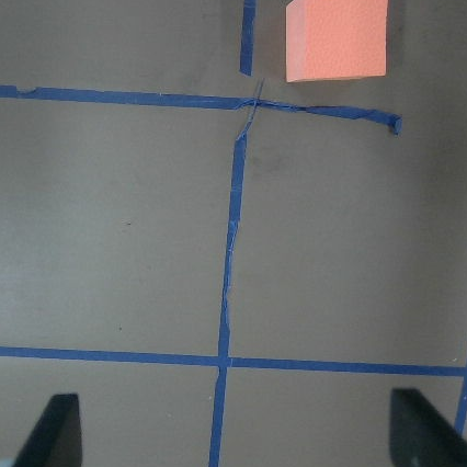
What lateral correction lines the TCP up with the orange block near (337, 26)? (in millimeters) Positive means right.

86

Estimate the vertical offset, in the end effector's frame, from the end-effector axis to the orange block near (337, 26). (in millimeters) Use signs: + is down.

-171

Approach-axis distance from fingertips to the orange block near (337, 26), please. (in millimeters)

214

